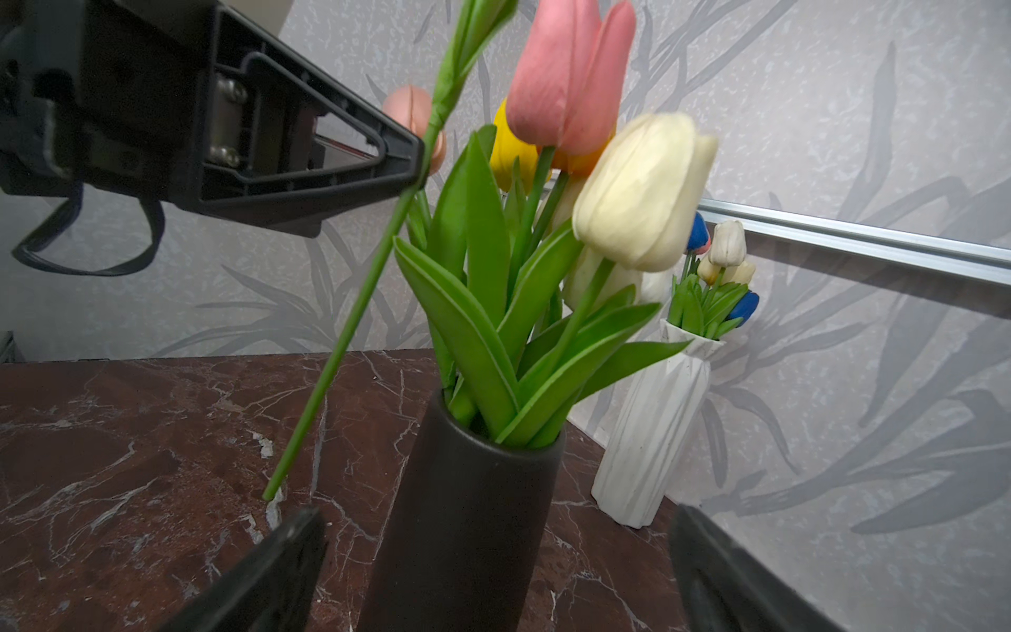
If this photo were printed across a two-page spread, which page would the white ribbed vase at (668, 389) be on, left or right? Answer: Right.
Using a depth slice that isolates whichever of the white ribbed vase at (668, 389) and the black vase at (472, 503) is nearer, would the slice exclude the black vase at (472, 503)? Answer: No.
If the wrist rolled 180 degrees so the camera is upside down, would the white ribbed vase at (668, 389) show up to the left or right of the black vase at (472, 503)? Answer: Left.
